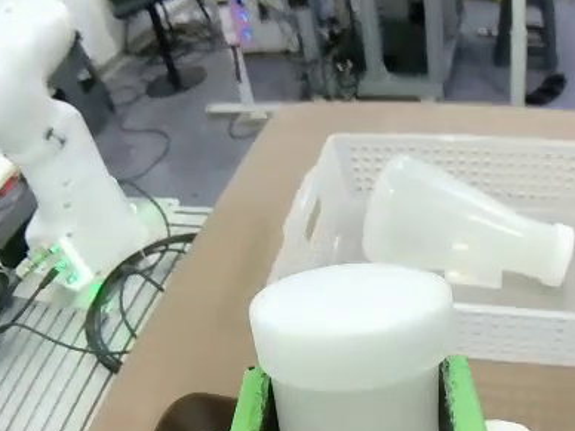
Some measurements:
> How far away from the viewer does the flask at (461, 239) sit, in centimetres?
Approximately 41.3 centimetres.
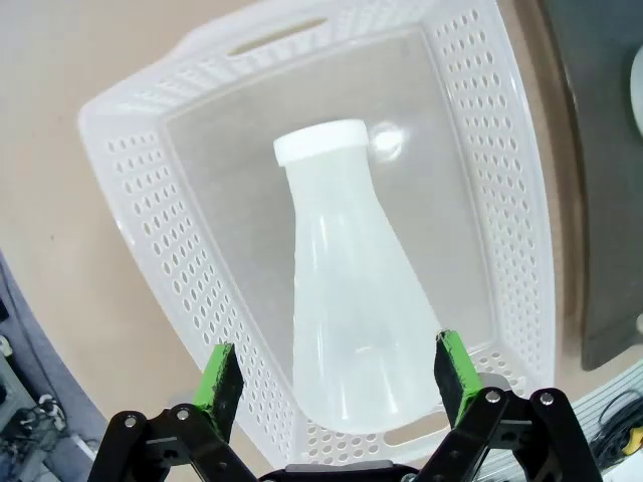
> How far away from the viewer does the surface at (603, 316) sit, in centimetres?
Approximately 28.3 centimetres.
